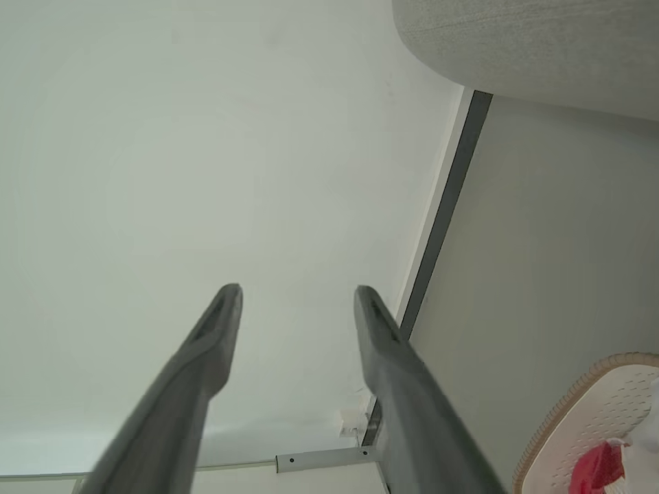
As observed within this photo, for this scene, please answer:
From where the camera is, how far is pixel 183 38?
0.54 m

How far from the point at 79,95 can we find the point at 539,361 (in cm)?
88.9

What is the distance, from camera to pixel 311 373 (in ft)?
3.20

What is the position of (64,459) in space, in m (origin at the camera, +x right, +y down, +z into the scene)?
(-0.851, 0.680, 0.934)

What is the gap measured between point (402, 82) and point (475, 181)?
0.26 meters

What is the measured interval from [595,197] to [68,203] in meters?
0.89

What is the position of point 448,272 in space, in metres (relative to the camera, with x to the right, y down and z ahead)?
(0.284, 0.061, 0.828)

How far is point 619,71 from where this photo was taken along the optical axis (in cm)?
18.9

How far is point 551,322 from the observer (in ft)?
1.80

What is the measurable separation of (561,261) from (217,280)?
2.162ft

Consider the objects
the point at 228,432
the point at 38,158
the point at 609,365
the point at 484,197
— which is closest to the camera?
the point at 609,365

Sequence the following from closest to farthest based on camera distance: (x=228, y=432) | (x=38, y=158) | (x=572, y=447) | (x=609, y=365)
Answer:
(x=609, y=365) → (x=572, y=447) → (x=38, y=158) → (x=228, y=432)

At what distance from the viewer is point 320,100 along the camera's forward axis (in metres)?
0.63

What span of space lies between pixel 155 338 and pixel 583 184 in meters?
0.91

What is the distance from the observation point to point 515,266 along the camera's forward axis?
0.63m

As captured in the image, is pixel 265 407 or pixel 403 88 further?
pixel 265 407

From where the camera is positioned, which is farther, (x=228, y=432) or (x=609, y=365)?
(x=228, y=432)

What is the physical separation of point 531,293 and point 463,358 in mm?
242

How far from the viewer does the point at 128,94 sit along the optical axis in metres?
0.56

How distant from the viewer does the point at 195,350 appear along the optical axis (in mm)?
76

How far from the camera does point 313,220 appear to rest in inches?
29.20

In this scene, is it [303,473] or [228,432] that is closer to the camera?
[303,473]

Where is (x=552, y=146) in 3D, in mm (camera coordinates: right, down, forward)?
(354, -159, 566)
